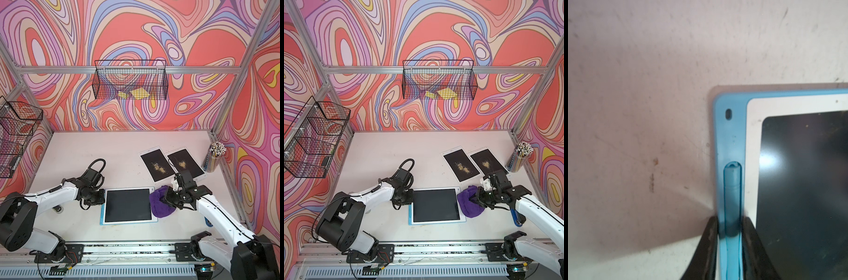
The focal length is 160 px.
Give the end-effector-frame move to the blue stylus located at (732,193), all three parts. Reply in plain English.
Approximately 3 mm right, 23 mm up and 2 mm forward.
